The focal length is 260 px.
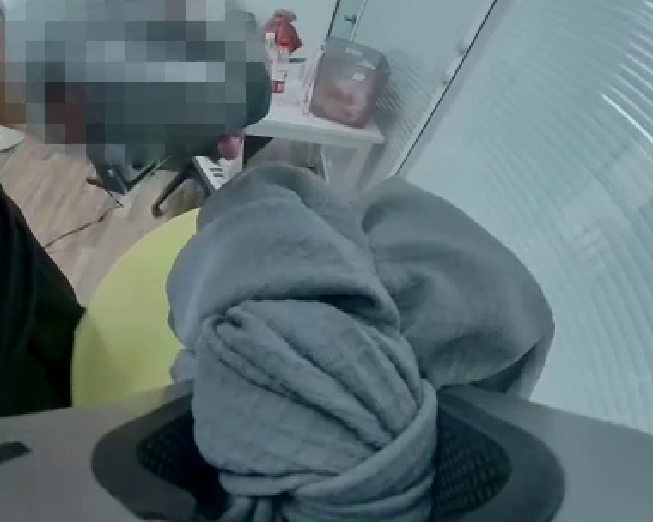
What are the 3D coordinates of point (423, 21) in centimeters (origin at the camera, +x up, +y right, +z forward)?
(81.1, 34.0, 65.6)

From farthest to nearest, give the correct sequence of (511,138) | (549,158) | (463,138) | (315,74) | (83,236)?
1. (83,236)
2. (315,74)
3. (463,138)
4. (511,138)
5. (549,158)

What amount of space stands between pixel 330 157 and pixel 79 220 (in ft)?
5.338

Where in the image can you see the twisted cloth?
(318, 325)

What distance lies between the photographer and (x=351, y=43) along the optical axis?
0.852m

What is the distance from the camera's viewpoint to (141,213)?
4.165ft

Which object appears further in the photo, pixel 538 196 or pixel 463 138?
pixel 463 138

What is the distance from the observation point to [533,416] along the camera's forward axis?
0.202ft

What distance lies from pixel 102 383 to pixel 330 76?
104.4 centimetres

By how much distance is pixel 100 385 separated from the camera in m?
0.330

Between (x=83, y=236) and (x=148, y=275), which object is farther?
(x=83, y=236)

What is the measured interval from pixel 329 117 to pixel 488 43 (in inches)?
22.81

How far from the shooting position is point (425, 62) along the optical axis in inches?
26.81

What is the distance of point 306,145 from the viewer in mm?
1921

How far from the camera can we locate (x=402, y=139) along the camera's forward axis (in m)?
0.834

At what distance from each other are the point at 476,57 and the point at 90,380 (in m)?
1.076

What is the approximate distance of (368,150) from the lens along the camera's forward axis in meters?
0.968

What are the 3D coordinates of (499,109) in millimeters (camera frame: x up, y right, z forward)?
(336, 392, 469)
